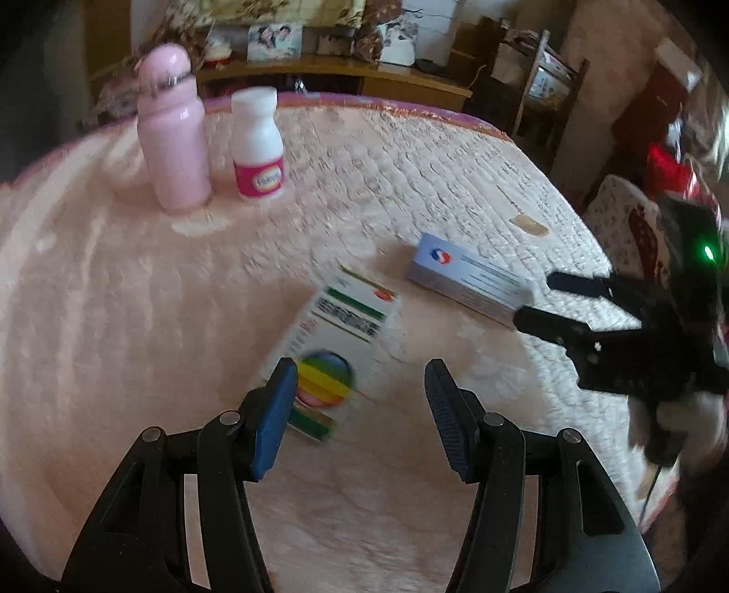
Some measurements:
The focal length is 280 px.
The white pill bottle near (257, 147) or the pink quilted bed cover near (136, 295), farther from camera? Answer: Farther: the white pill bottle
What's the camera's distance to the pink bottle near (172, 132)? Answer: Looks like 16.3 centimeters.
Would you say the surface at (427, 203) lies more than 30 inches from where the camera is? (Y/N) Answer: N
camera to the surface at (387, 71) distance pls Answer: Around 94.3 centimeters.
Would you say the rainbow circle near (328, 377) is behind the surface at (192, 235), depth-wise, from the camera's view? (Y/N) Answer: N
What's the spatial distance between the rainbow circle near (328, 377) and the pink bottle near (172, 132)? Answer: roughly 23.1 centimeters
